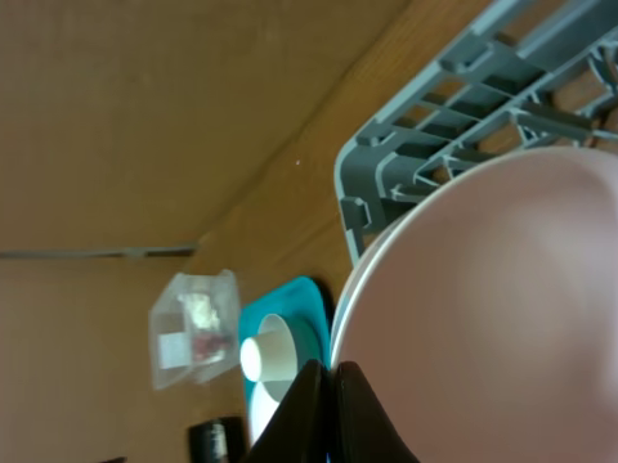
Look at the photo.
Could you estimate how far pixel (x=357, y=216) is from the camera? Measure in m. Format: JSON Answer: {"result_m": 0.359}
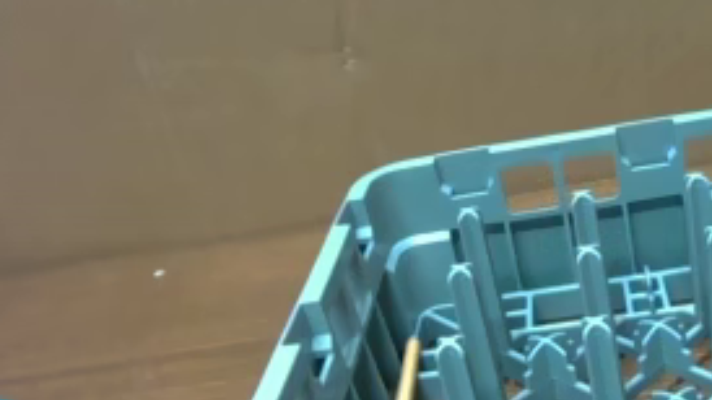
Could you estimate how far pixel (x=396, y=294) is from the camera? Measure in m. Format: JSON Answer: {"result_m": 0.446}
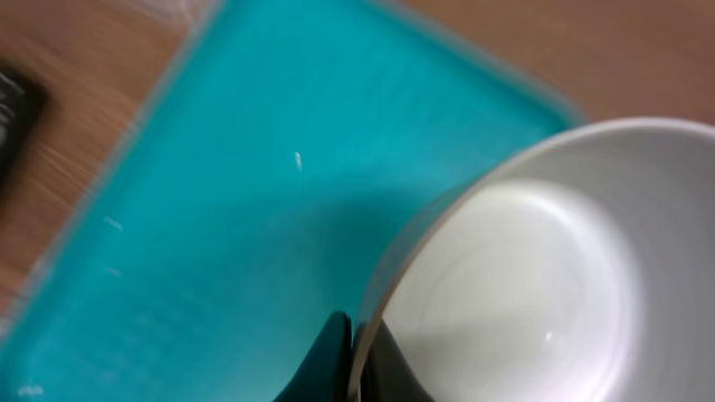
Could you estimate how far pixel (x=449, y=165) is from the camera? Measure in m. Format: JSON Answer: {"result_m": 0.250}
